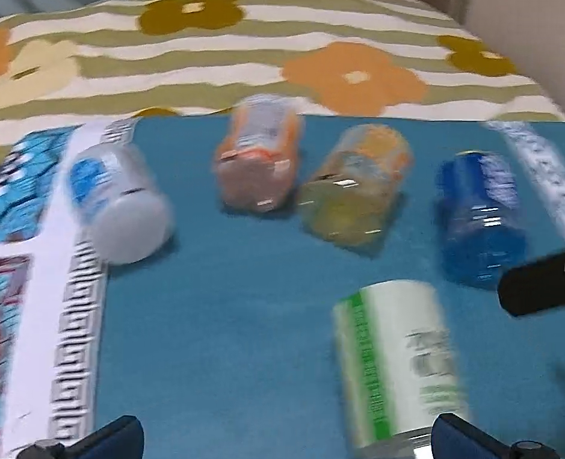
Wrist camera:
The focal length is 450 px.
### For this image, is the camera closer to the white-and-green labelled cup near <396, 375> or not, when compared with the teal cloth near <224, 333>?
yep

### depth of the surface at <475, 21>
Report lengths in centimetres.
Close to 127 centimetres.

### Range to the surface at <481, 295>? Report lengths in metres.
Approximately 0.30 metres.

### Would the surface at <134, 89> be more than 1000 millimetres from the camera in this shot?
nope

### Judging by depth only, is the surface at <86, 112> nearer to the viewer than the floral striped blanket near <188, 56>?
yep

